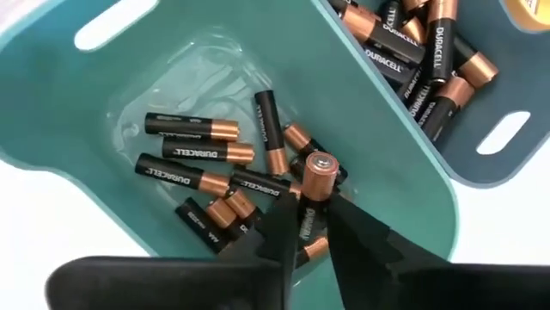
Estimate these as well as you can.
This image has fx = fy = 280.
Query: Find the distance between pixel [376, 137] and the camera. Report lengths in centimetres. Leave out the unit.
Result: 12.0
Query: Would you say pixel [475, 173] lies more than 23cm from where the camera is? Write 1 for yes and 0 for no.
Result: 0
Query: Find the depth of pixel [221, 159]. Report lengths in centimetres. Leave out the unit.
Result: 13.4
